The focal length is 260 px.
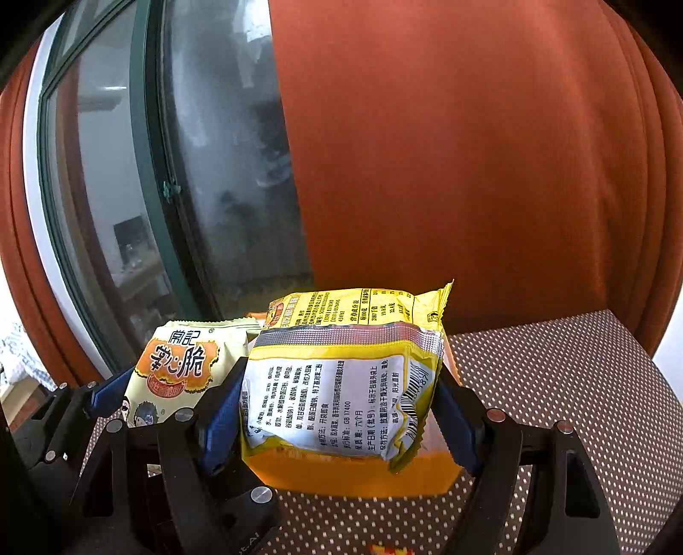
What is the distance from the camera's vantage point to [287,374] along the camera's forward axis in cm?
9.1

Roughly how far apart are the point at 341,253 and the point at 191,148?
0.490 metres

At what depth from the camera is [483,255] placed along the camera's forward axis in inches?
15.24

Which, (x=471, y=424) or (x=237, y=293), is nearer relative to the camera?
(x=471, y=424)

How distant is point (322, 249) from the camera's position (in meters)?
0.409

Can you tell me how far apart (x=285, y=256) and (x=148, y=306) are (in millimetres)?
756

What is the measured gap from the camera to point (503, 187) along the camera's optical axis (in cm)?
32.2

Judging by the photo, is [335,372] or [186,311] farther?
[186,311]

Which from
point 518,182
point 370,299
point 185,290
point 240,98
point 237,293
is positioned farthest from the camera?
point 237,293

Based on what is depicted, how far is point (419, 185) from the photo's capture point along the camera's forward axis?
0.343 m

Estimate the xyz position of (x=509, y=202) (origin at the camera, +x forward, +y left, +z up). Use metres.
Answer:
(0.333, -0.265, 0.141)

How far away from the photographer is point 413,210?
0.364 meters

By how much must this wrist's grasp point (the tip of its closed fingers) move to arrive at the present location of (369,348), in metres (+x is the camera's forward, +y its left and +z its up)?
(-0.035, -0.009, 0.016)

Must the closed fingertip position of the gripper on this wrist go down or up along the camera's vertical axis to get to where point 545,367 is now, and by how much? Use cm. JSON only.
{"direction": "down", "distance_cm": 8.7}

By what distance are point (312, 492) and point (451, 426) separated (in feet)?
0.826

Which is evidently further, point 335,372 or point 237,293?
point 237,293

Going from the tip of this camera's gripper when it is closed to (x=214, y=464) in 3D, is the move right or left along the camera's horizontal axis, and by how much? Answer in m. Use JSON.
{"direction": "left", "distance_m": 0.039}

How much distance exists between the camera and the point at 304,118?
11.89 inches

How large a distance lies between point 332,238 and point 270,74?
420 millimetres

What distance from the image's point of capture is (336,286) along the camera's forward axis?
1.450 ft

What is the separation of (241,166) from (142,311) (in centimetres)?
86.7

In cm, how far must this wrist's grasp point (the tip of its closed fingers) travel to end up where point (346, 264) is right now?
30.3

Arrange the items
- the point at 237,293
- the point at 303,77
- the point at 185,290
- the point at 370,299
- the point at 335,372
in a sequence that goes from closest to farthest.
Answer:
1. the point at 335,372
2. the point at 370,299
3. the point at 303,77
4. the point at 185,290
5. the point at 237,293

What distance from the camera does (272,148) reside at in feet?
1.668

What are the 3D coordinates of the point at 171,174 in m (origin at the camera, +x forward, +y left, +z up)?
(0.530, 0.438, 0.305)

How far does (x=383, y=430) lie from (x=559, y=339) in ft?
1.614

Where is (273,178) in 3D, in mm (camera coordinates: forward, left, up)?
(544, 152, 259)
